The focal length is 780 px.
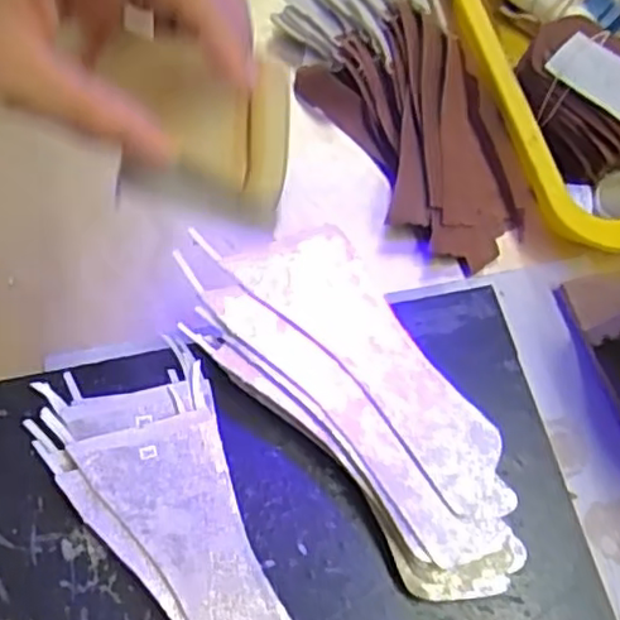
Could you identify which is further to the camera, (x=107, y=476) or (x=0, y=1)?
(x=107, y=476)

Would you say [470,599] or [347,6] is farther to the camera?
[347,6]

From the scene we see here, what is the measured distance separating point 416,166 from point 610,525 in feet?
0.743

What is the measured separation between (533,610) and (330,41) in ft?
1.157

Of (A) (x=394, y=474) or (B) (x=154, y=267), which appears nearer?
(A) (x=394, y=474)

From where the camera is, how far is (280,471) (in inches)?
14.51

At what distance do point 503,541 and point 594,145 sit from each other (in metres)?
0.245

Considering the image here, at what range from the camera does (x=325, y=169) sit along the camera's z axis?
1.606ft

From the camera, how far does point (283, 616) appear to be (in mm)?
332

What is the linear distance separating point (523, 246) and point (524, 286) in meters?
0.029

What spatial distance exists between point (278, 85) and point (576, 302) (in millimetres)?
294

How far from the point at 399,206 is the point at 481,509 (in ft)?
0.617

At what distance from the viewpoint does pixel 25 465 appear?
0.357 metres

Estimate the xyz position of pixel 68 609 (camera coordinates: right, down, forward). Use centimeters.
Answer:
(-10.6, 13.1, 33.7)

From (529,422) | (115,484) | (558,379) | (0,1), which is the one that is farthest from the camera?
(558,379)

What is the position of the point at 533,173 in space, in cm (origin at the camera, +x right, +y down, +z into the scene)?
(13.2, -8.1, 46.8)

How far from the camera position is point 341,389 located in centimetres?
36.3

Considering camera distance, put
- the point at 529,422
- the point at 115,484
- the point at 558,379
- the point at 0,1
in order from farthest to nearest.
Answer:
1. the point at 558,379
2. the point at 529,422
3. the point at 115,484
4. the point at 0,1

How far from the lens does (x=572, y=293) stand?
46.4 centimetres

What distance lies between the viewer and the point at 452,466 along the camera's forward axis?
1.162 ft

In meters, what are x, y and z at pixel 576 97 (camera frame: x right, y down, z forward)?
(0.155, -0.124, 0.459)

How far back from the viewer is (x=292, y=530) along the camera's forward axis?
35.9 cm

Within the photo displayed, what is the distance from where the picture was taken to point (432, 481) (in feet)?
1.154
